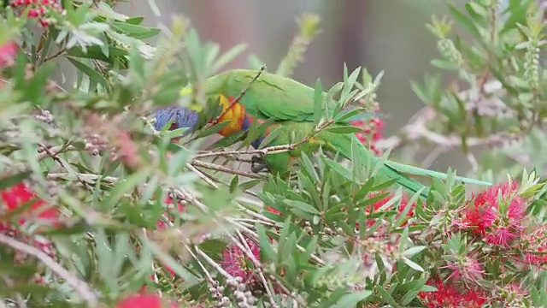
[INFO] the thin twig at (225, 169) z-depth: 750 mm
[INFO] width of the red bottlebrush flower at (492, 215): 42 mm
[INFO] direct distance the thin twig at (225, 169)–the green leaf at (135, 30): 128 mm
